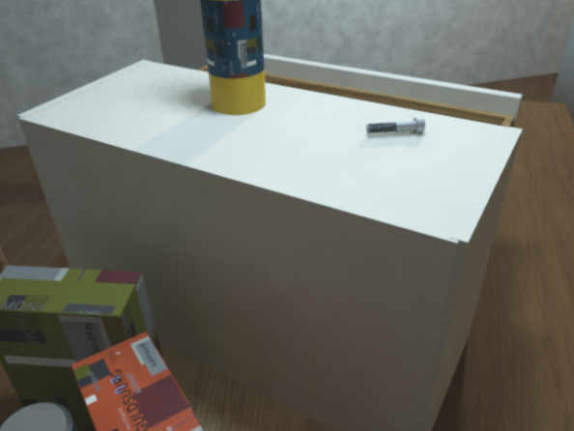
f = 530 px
**Depth of the spot at x=562, y=79 minus depth of the spot at x=43, y=313 in cm? Tell me briefly.**
191.4 cm farther.

**Looking at this photo, would you say the box at x=61, y=327 is nearer to the camera than the spot at x=100, y=400? Reply YES or NO.**
NO

**From this vantage point, how far off is the bolt at x=398, y=127 in cm? Tell me briefly.**
50.7 cm, roughly.

**What's the camera depth reading for the spot at x=345, y=94 in cm? Tell me briefly.**
71.9 cm.

**How much extra depth does the spot at x=200, y=320 have over the spot at x=413, y=385 in cm? Tell me briefly.**
Something like 12.5 cm.

**Find the depth of the spot at x=62, y=393. I need it in cm. Answer in a sentence.**
It's about 53.6 cm away.

